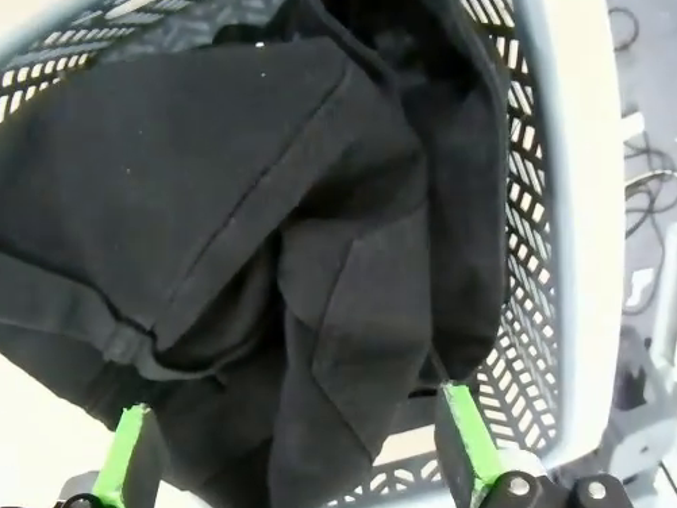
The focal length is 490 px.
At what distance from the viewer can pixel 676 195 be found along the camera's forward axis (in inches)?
52.45

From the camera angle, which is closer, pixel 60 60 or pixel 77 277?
pixel 77 277

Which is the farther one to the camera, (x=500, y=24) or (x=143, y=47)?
(x=143, y=47)

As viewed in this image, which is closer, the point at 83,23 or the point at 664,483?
the point at 83,23

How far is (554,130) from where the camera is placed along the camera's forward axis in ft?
0.551

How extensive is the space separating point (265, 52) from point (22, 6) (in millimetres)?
219

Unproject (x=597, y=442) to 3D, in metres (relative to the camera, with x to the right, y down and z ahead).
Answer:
(0.287, 0.201, 0.459)

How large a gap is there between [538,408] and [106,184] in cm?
27.3

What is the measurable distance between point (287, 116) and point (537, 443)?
24.5cm

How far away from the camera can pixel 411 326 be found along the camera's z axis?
16.4 cm

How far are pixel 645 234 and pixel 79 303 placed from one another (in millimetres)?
1663

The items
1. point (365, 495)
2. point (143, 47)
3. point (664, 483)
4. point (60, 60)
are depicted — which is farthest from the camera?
point (664, 483)

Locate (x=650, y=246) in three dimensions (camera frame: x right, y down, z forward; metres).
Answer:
(1.046, -0.039, 1.419)

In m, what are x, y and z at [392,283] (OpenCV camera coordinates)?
(0.017, 0.009, 0.156)

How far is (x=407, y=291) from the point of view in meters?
0.160

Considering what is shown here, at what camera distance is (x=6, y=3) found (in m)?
0.225

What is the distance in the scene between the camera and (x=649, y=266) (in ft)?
4.789

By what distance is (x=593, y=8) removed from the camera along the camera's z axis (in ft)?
0.829

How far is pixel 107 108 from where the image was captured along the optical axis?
135mm

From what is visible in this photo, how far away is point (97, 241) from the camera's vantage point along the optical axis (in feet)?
0.476

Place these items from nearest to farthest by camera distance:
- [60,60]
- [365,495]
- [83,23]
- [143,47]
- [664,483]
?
[83,23]
[60,60]
[143,47]
[365,495]
[664,483]

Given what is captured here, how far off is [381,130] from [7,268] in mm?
131

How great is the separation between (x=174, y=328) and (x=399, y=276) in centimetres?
7.5
